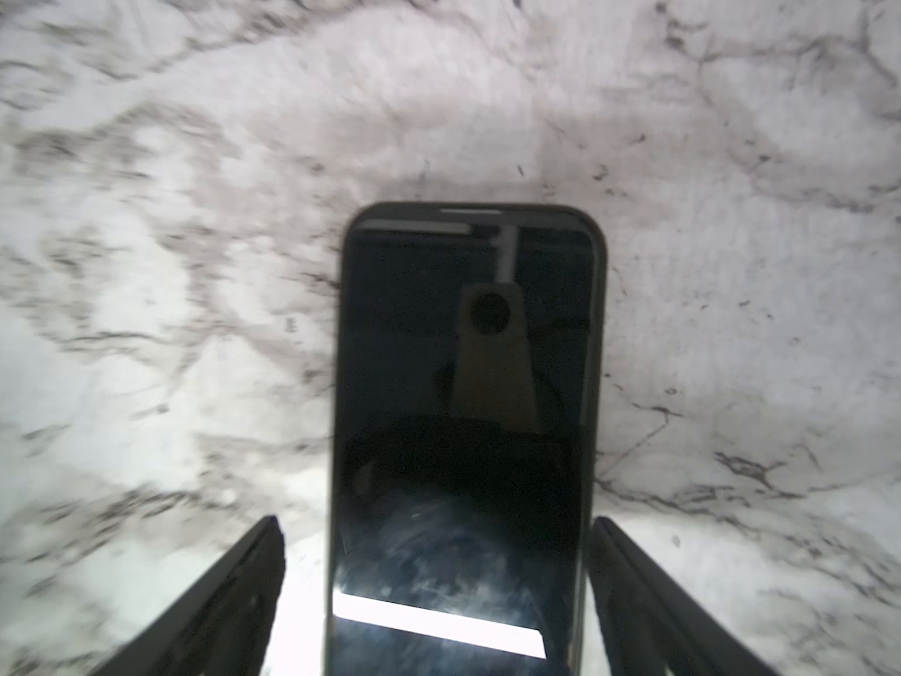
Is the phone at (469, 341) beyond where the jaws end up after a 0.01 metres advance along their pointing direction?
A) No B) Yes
B)

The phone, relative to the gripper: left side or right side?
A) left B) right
B)

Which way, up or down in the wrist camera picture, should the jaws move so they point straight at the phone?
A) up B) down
A)

